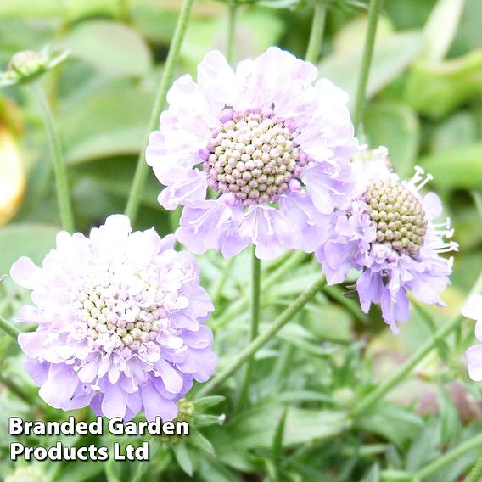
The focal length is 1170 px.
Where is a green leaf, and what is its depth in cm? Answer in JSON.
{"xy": [292, 428], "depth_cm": 38.0}
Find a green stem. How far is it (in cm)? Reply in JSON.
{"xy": [253, 324], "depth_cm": 33.8}
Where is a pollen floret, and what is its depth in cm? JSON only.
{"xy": [253, 154], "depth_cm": 28.8}
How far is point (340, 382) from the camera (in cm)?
40.2
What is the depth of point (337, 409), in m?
0.392
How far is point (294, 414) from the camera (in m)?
0.385
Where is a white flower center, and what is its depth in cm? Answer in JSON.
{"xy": [120, 313], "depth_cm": 29.3}
